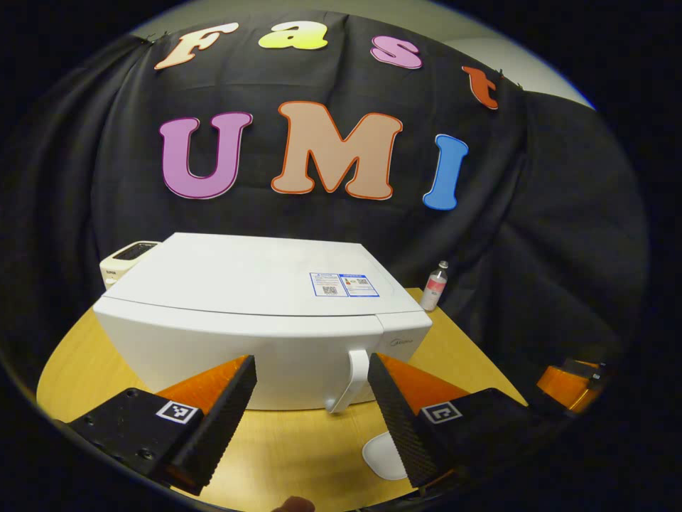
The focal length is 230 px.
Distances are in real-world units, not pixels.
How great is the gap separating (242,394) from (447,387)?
108mm

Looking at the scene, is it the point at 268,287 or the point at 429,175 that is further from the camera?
the point at 429,175

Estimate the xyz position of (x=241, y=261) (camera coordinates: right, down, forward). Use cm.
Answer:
(-13.6, 0.8, 29.2)

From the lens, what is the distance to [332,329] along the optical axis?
0.201 metres

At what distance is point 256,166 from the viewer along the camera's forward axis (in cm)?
53.0

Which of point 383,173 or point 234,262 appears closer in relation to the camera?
point 234,262

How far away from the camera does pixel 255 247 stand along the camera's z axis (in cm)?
34.9

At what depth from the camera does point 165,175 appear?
0.488 metres

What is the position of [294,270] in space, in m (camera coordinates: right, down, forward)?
(-0.061, 0.022, 0.296)

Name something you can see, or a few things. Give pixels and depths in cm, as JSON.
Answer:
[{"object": "white appliance", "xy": [130, 256], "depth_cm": 37.7}, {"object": "bottle", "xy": [435, 284], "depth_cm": 60.9}, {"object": "white microwave", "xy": [254, 313], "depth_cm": 19.7}]

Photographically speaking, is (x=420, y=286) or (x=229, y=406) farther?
(x=420, y=286)

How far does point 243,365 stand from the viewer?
11.3 cm

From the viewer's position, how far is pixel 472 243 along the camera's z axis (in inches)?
30.42

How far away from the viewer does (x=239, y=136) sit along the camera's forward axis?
1.587ft

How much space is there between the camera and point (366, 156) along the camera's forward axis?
55.9 cm

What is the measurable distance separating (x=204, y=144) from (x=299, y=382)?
0.670 metres

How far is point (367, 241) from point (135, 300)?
0.606m
